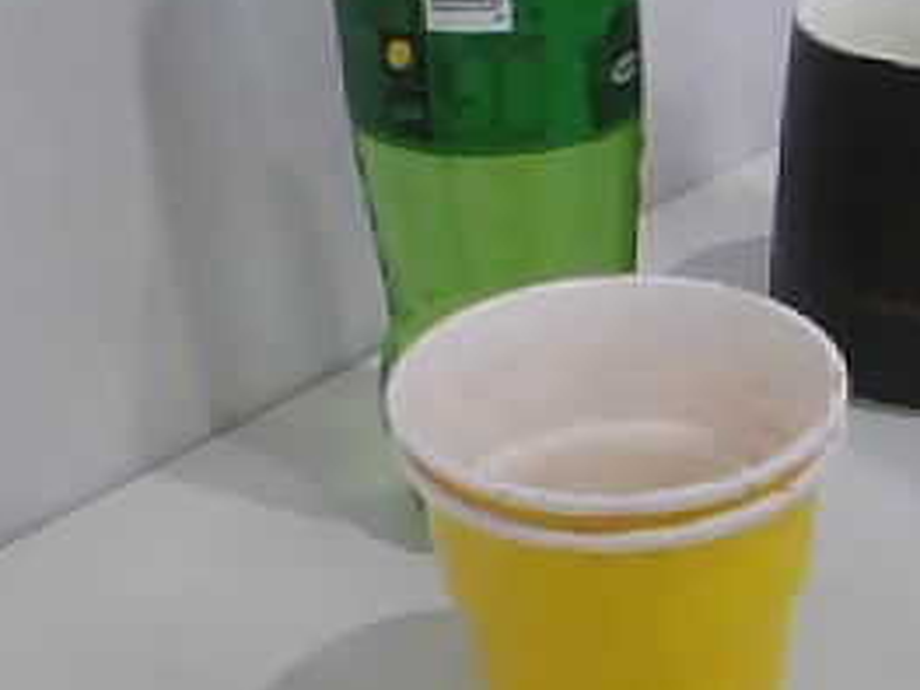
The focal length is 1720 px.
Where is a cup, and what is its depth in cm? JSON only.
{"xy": [613, 446], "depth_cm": 30.4}
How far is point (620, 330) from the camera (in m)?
0.302
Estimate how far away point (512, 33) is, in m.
0.318
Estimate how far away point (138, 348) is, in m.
0.395
